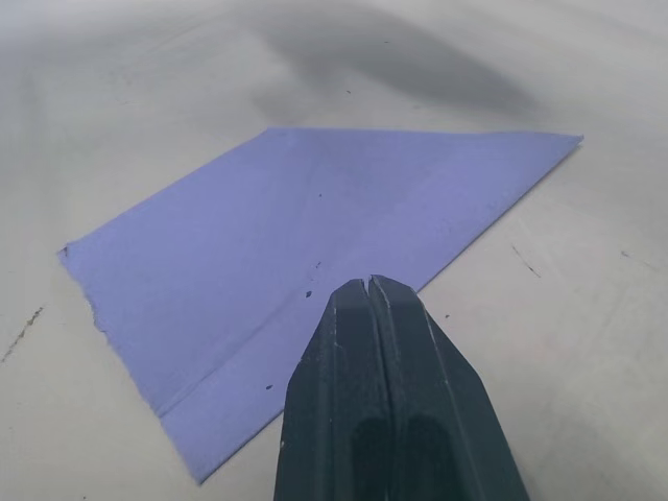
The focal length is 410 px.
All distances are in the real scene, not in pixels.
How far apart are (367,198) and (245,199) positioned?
0.042 m

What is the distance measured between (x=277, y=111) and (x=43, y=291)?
119 millimetres

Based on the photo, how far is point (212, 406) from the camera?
0.093 metres

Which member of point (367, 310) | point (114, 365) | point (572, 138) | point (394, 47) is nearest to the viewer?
point (367, 310)

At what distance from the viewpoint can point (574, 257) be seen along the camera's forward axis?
0.395ft

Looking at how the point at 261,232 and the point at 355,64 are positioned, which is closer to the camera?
the point at 261,232

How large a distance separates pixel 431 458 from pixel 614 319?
0.080 metres

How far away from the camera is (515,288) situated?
11.5cm

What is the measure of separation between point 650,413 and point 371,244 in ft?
0.257

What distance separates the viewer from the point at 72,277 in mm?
129

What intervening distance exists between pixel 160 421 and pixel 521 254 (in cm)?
10.7

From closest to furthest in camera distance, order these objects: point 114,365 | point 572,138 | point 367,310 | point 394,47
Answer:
1. point 367,310
2. point 114,365
3. point 572,138
4. point 394,47

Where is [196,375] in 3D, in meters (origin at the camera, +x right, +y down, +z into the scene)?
(-0.033, 0.031, 0.099)

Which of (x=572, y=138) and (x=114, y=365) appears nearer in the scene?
(x=114, y=365)

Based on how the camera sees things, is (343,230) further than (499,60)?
No

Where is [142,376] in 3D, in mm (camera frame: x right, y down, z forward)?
(-48, 32, 101)

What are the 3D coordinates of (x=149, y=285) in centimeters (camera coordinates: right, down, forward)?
(-5.5, 1.1, 12.2)

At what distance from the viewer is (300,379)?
0.223 ft

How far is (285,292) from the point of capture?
0.114m

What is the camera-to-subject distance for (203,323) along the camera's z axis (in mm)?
109

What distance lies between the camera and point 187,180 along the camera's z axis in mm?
156

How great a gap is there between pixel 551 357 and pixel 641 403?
0.067ft

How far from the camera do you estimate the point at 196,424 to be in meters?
0.091
